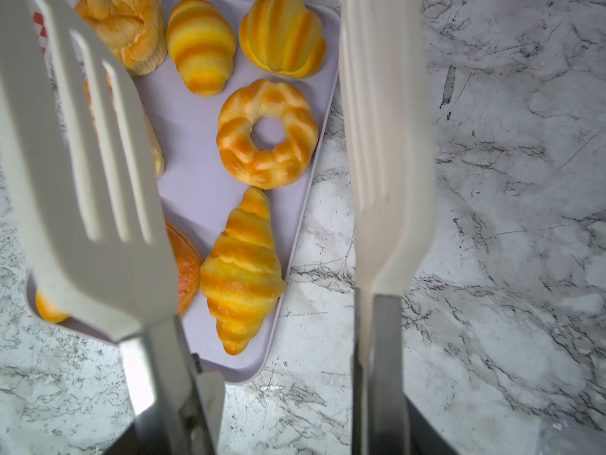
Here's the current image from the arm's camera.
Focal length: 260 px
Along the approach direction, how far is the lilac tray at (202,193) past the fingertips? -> Moving straight along its axis, the tool tip reaches the level of the lilac tray at (202,193) after 20.5cm.
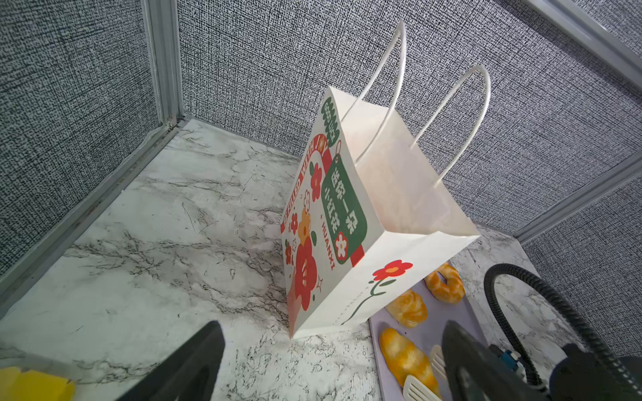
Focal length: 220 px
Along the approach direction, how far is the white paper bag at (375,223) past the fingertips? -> Moving straight along its axis, the tool tip reaches the level of the white paper bag at (375,223) after 8.3cm.
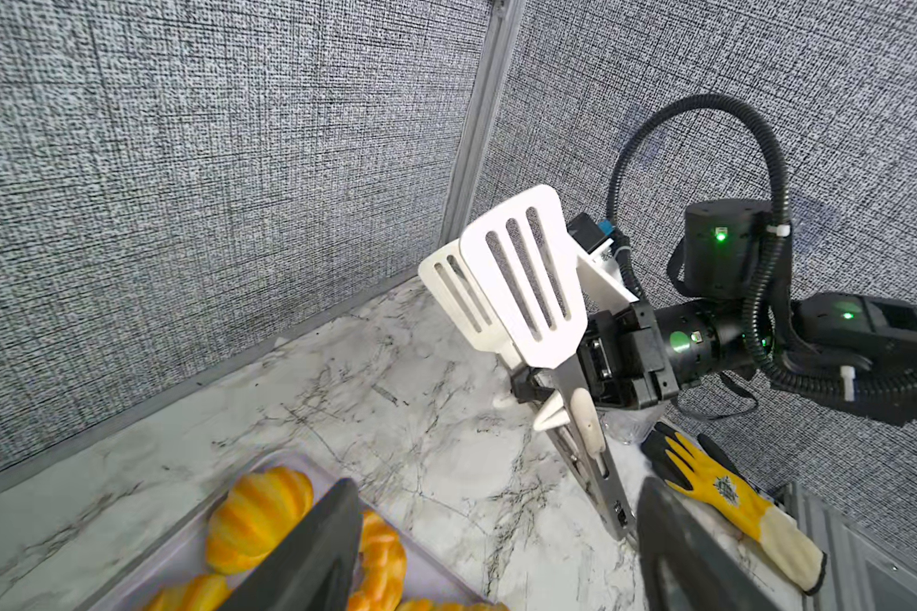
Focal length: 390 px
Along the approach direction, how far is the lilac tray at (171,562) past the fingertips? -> Moving straight along its axis, the tool tip reaches the level of the lilac tray at (171,562) after 12.7cm.
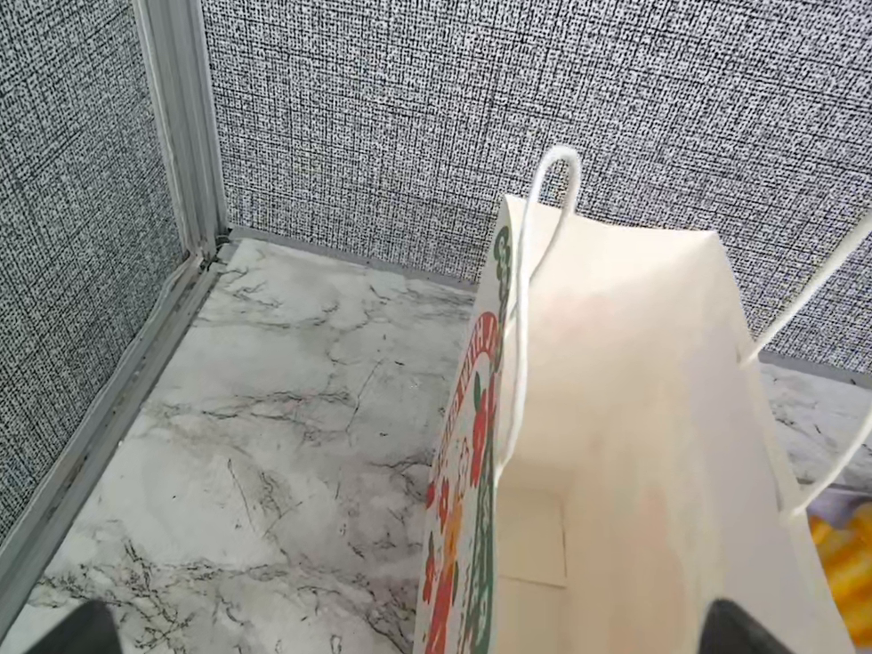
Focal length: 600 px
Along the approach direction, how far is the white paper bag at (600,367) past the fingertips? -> Moving straight along its axis, the tool tip reaches the level of the white paper bag at (600,367) after 23.9cm.
